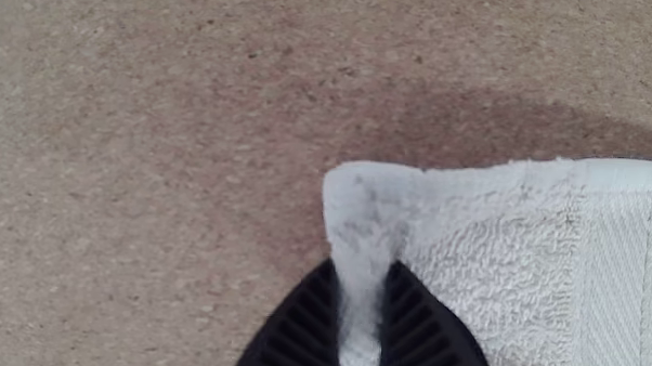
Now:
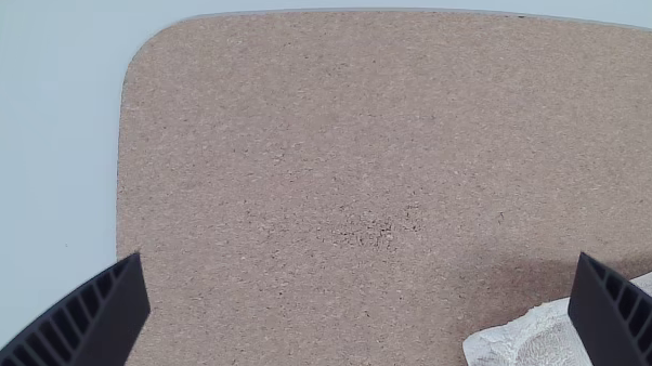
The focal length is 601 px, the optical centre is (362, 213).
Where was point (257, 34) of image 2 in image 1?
[136, 4]
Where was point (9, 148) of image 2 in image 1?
out of view
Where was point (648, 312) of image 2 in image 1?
on the gripper
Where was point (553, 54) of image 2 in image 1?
out of view
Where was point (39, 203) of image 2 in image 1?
out of view
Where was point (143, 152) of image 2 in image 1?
out of view
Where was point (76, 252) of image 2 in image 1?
out of view
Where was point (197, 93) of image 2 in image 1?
[24, 163]
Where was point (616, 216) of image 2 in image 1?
out of view
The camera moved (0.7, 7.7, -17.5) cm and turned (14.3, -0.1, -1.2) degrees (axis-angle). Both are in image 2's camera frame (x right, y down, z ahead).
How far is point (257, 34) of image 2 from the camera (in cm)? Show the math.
Same point in image 1: (136, 4)
Lens distortion: too large to triangulate
Depth ≈ 29.7 cm
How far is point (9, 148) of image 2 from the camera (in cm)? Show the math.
Same point in image 1: out of view, so can't triangulate
Depth ≈ 27.9 cm
